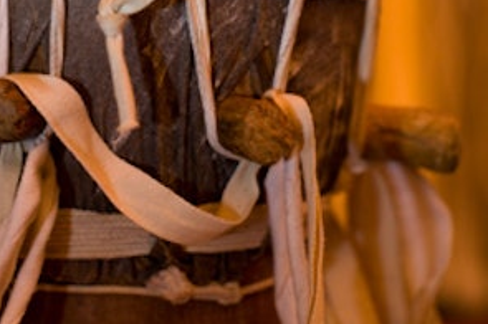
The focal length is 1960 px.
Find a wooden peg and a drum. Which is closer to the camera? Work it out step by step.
Wooden peg: at (412, 138), depth ≈ 95.8 cm
Drum: at (154, 88), depth ≈ 85.5 cm
Comparison: 85.5 < 95.8
Closer to the camera: drum
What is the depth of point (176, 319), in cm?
88.8
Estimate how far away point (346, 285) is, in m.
0.973
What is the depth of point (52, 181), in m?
0.861
